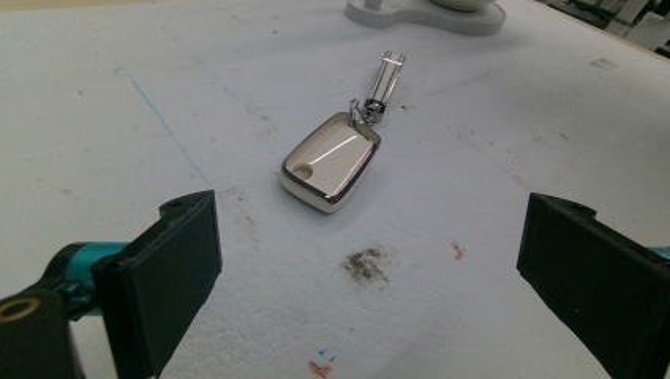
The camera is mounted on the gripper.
> Tell me if the silver fob at (329, 161) is nearer to the camera than 0.3 metres. Reply YES or NO.
YES
> Checking: how far is point (547, 30) from point (274, 362)? Tell me briefly.
That's roughly 0.588 metres.
> What's the length of the vector from point (169, 311) to point (305, 120)? Tell me briefly.
Straight line: 0.194 metres.
